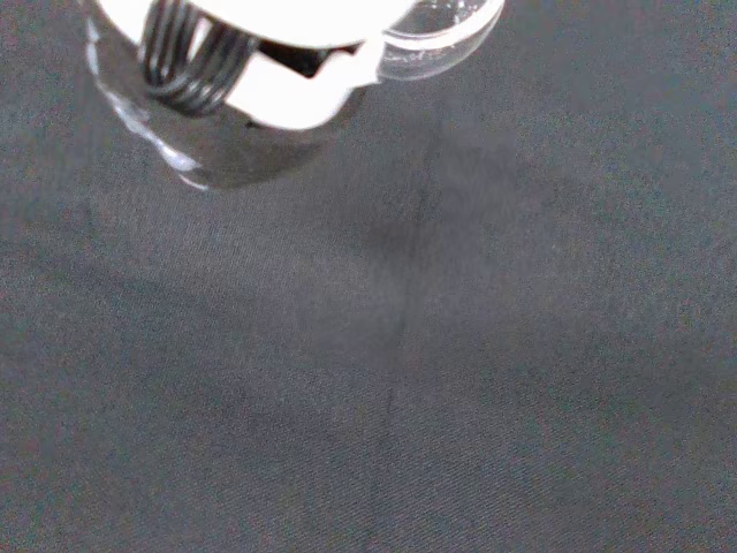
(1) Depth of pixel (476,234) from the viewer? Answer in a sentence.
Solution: I'd estimate 22.2 centimetres.
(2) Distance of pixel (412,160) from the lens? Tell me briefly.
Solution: Estimated at 22.7 centimetres.
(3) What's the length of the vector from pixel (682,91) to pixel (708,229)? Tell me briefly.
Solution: 6.5 centimetres
